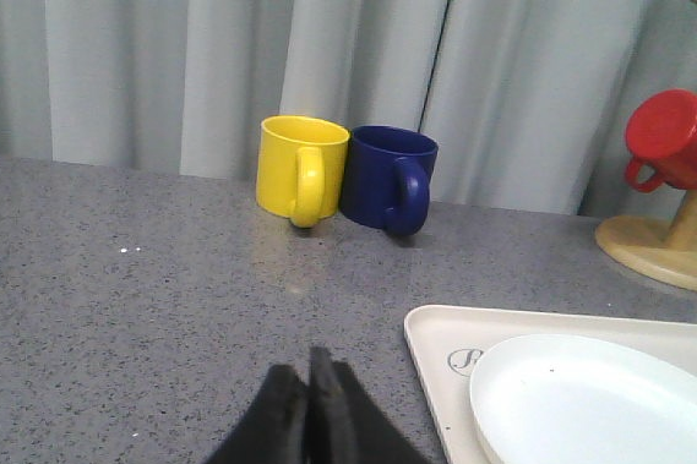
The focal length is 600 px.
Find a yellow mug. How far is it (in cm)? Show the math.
Location: (303, 147)
Edge pixels: (259, 164), (342, 177)
Span in pixels = sqrt((342 - 259)^2 + (177 - 164)^2) = 84 px
Physical span: about 8.4 cm
Distance from the camera = focal length * physical span / span in pixels = 600 * 8.4 / 84 = 60.0 cm
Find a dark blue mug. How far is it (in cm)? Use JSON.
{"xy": [385, 192], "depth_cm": 58.2}
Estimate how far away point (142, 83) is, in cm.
63.9
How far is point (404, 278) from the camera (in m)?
0.520
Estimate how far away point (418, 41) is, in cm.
59.7
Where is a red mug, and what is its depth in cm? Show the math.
Location: (663, 127)
Edge pixels: (660, 92), (660, 184)
Span in pixels = 184 - 92 = 92 px
Physical span: about 8.3 cm
Distance from the camera = focal length * physical span / span in pixels = 600 * 8.3 / 92 = 54.1 cm
